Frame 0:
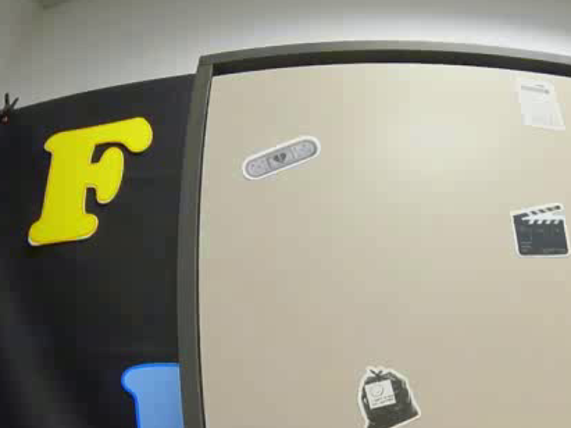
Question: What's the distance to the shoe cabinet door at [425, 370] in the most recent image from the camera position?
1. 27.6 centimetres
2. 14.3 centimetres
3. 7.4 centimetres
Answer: 1.

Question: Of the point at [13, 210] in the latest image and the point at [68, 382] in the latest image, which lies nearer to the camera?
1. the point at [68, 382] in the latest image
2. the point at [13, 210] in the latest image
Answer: 1.

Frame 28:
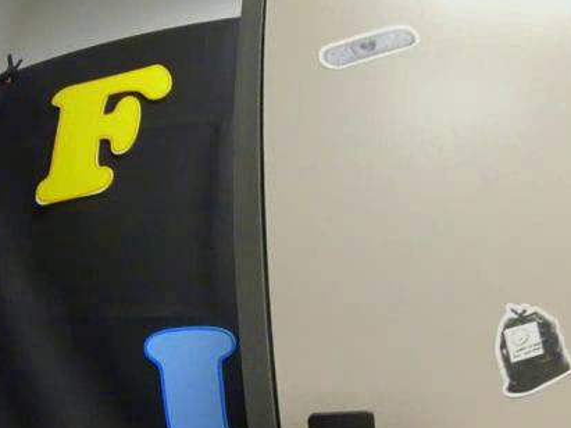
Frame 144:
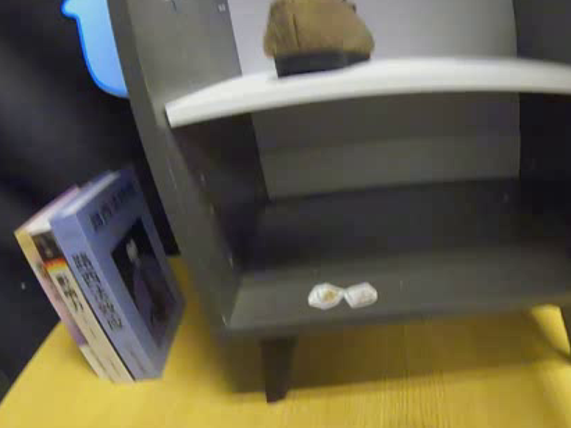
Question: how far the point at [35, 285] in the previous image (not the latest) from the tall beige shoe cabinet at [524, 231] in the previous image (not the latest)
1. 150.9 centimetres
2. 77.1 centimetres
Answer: 2.

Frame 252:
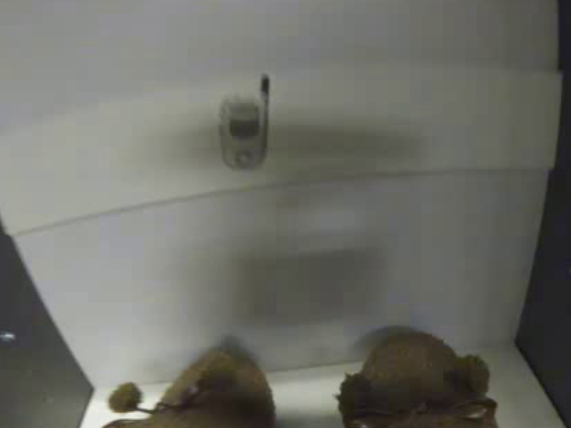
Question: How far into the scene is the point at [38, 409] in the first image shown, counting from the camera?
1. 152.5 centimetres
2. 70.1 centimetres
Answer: 2.

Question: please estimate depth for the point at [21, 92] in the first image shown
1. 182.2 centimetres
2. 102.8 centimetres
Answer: 2.

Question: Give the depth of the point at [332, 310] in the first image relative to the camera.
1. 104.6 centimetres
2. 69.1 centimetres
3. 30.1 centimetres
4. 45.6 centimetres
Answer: 3.

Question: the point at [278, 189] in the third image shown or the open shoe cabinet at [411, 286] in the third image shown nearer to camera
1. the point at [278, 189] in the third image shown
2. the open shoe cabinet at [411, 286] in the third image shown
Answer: 2.

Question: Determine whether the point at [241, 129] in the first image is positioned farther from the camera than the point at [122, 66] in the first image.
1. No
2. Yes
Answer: 1.

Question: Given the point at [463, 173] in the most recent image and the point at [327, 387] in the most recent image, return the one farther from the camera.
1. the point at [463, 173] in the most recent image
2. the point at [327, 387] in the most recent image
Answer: 2.

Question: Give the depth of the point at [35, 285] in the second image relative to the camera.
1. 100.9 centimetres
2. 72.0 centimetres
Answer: 2.

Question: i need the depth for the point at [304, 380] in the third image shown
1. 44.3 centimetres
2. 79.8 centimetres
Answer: 1.

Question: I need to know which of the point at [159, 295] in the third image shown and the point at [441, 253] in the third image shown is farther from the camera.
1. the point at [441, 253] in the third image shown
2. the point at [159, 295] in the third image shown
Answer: 2.

